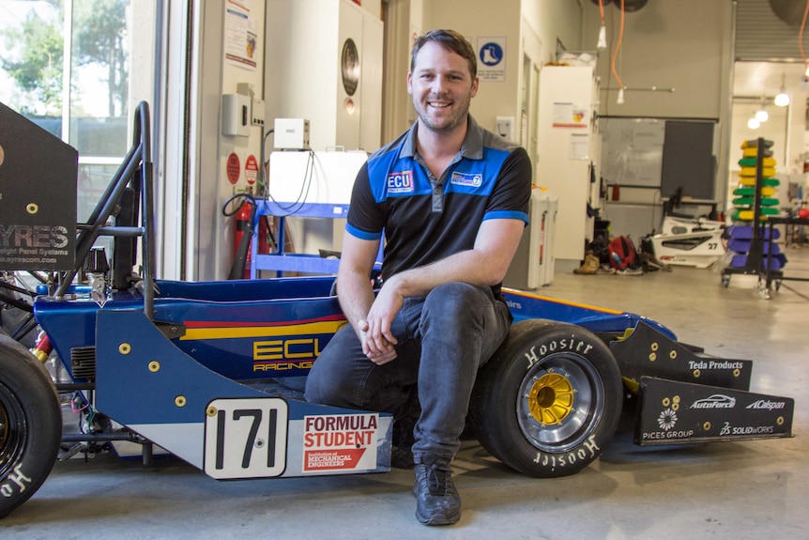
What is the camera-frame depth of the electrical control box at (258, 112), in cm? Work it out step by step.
Edges: (258, 99), (257, 126)
Real span parallel to the image plane: about 18.4 cm
Apparent span = sqrt((258 - 257)^2 + (126 - 99)^2) = 27 px
Focal length: about 850 px
Depth = focal length * real span / apparent span = 850 * 18.4 / 27 = 579.3 cm
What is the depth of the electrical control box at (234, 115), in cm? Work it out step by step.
Edges: (236, 93), (236, 136)
Real span parallel to the image plane: about 27.4 cm
Apparent span = 136 - 93 = 43 px
Depth = focal length * real span / apparent span = 850 * 27.4 / 43 = 541.6 cm
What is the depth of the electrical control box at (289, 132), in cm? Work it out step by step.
Edges: (273, 134), (309, 134)
Real span parallel to the image plane: about 24.1 cm
Apparent span = 309 - 273 = 36 px
Depth = focal length * real span / apparent span = 850 * 24.1 / 36 = 569.0 cm
